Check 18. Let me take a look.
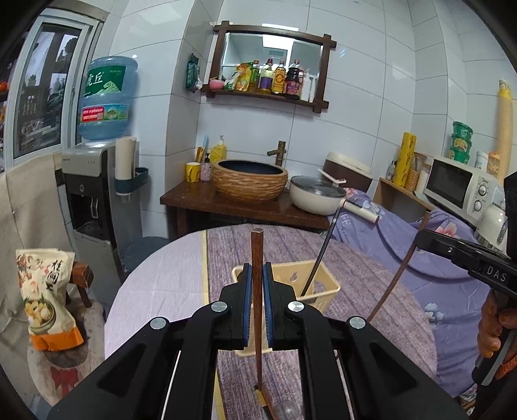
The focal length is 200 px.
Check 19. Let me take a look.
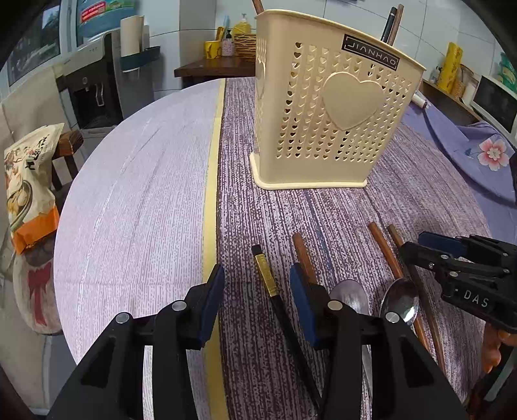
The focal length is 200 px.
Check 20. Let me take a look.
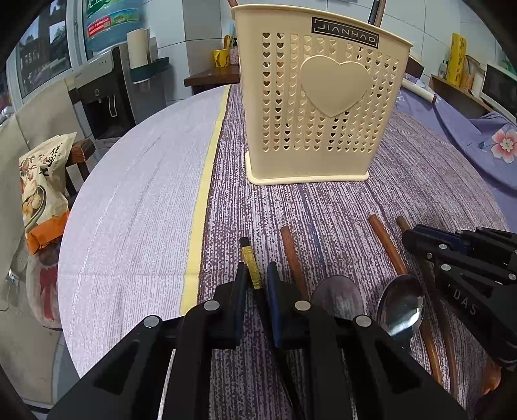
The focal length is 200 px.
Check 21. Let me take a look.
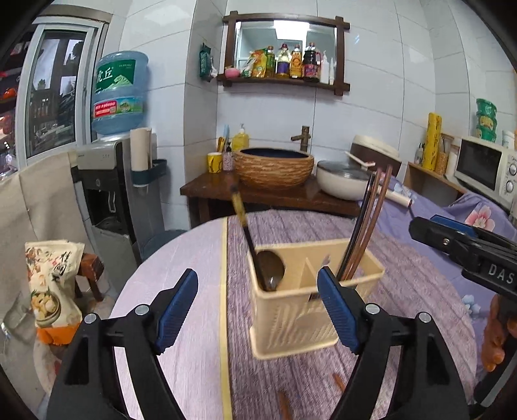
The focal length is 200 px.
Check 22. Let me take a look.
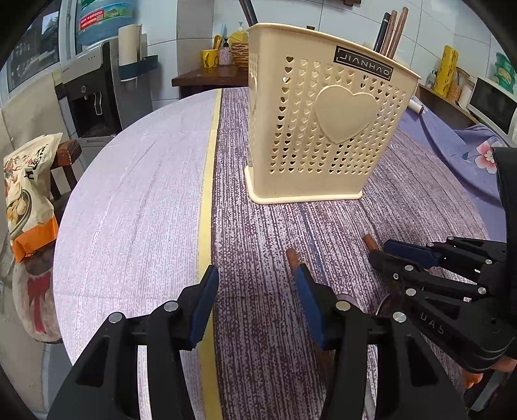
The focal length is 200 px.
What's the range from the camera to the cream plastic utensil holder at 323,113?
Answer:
~12 cm
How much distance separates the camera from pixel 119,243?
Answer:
~15 cm
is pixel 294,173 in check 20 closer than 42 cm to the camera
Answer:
Yes
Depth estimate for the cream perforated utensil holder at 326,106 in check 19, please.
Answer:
~12 cm
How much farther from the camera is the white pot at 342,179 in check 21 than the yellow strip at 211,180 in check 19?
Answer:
54 cm
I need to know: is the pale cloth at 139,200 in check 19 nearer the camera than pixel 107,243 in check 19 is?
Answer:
No
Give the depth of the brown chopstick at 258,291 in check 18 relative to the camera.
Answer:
~13 cm
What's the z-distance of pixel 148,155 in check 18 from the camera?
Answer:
~83 cm
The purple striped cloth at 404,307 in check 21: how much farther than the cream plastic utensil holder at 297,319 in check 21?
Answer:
~11 cm
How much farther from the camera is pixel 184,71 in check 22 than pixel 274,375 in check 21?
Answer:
48 cm
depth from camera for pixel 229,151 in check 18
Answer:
~120 cm
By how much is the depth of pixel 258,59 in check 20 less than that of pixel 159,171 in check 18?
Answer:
76 cm
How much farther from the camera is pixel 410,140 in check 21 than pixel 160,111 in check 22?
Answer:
61 cm
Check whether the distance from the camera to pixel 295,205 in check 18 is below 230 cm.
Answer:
Yes
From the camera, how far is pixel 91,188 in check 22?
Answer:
~19 cm
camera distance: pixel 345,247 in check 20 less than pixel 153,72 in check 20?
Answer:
Yes
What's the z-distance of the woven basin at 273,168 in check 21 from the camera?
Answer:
~77 cm
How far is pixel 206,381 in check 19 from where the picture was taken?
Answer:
~9 cm
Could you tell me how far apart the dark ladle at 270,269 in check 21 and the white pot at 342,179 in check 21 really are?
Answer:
~64 cm
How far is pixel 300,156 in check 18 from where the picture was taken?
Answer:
~119 cm
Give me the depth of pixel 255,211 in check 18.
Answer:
~85 cm
